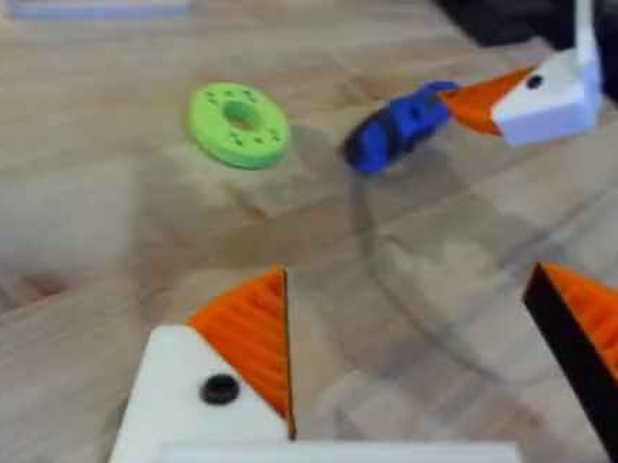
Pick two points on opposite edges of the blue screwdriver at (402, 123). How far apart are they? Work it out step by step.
True span ≈ 5.0 cm
Edge pixels: (387, 102), (417, 143)
Span in pixels = √((417 - 387)² + (143 - 102)²) = 51 px
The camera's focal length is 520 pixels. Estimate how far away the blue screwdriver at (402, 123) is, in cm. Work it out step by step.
Depth = focal length × true span / span in pixels = 520 × 5.0 / 51 = 51.0 cm
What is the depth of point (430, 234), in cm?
48.7
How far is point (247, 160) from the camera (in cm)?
43.4
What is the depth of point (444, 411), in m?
0.381
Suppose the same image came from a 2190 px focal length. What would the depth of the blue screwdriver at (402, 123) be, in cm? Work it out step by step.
Depth = focal length × true span / span in pixels = 2190 × 5.0 / 51 = 214.7 cm
